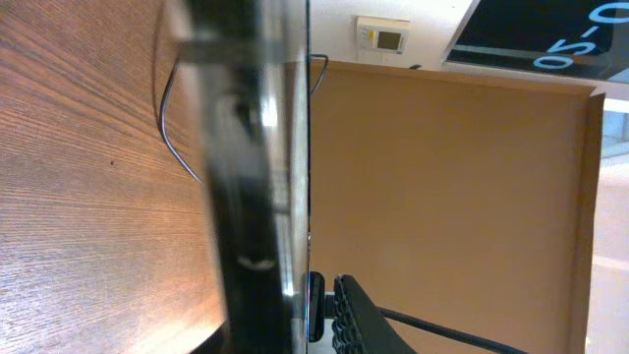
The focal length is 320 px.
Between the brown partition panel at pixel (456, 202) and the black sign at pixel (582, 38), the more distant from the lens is the brown partition panel.
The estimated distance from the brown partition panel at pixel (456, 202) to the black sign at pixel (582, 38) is 42 cm.
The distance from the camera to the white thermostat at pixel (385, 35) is 77 cm.
